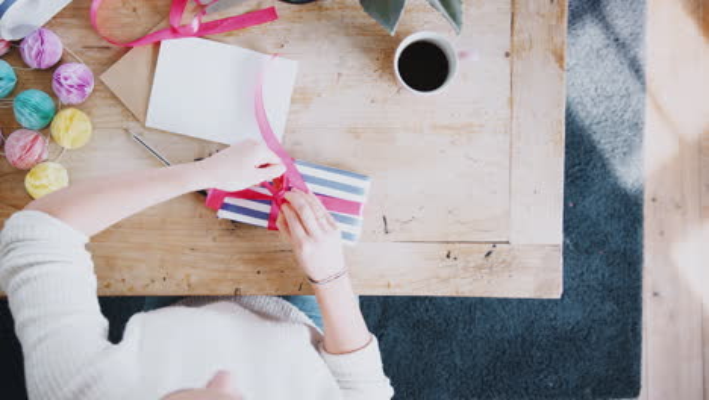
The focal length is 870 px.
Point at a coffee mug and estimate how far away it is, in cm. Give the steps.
Position in the image: (424, 62)
Edge pixels: (394, 71), (456, 53)
Apparent size = sqrt((456 - 394)^2 + (71 - 53)^2) = 65 px
Actual size: about 8.4 cm
Distance = focal length * actual size / apparent size = 870 * 8.4 / 65 = 112.4 cm
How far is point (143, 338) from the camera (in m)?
1.088
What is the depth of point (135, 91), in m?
1.145
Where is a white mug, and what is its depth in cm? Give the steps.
Position in the image: (440, 46)
Edge pixels: (394, 58), (456, 56)
Apparent size = sqrt((456 - 394)^2 + (58 - 56)^2) = 62 px
Actual size: about 7.9 cm
Distance = focal length * actual size / apparent size = 870 * 7.9 / 62 = 110.9 cm
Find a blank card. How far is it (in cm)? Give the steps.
Position in the image: (217, 90)
Edge pixels: (153, 88), (291, 93)
Apparent size = sqrt((291 - 153)^2 + (93 - 88)^2) = 138 px
Actual size: about 18.3 cm
Distance = focal length * actual size / apparent size = 870 * 18.3 / 138 = 115.4 cm
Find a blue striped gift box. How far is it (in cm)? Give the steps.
Position in the image: (318, 187)
Edge pixels: (217, 212), (368, 190)
Apparent size = sqrt((368 - 217)^2 + (212 - 190)^2) = 153 px
Actual size: about 20.0 cm
Distance = focal length * actual size / apparent size = 870 * 20.0 / 153 = 113.7 cm
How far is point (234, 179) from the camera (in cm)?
108.9
